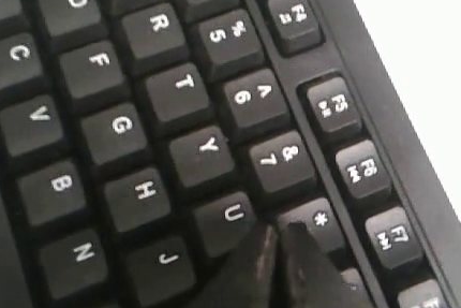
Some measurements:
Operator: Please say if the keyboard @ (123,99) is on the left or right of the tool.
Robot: left
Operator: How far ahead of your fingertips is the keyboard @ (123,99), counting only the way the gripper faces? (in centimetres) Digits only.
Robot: 3.8
